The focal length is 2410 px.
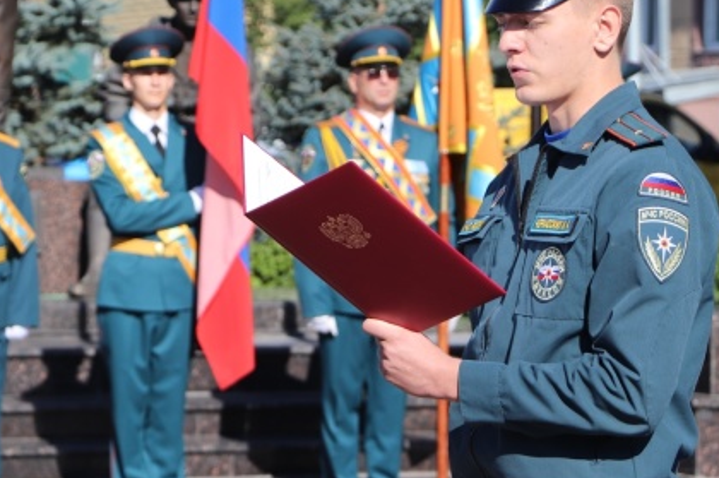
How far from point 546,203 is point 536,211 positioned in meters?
0.03

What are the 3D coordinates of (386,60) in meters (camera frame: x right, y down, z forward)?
(0.12, -0.79, 10.76)

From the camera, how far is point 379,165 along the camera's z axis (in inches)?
425

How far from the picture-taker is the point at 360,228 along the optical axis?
14.1 feet

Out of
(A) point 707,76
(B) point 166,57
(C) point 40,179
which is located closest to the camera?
(B) point 166,57

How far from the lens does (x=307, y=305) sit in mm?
10691

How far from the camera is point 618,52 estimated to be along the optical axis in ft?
15.2

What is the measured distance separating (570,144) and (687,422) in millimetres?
556

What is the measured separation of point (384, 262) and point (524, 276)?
282mm

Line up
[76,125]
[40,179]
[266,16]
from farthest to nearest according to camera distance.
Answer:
[266,16] → [76,125] → [40,179]

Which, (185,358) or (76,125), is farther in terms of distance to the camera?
(76,125)

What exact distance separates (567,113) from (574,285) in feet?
1.18

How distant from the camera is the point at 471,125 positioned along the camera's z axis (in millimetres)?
11540

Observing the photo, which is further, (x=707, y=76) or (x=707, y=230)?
(x=707, y=76)

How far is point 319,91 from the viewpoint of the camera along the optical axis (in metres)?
22.2

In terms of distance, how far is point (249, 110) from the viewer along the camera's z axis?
432 inches

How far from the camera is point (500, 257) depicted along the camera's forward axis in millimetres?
4567

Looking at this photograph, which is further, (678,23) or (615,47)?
(678,23)

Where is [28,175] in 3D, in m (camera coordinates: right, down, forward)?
(-2.01, -0.38, 14.61)

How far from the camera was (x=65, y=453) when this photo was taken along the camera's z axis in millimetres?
11125

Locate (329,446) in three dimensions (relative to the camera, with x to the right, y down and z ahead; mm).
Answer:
(-133, 921, 10772)

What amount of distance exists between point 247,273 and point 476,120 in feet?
5.09

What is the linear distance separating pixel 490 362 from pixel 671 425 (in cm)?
35
